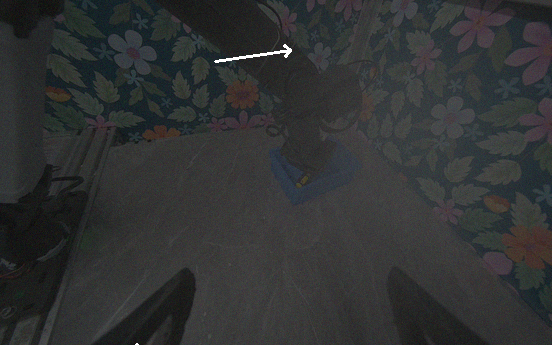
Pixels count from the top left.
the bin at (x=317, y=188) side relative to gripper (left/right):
Right
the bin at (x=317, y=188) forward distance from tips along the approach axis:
29.9 centimetres
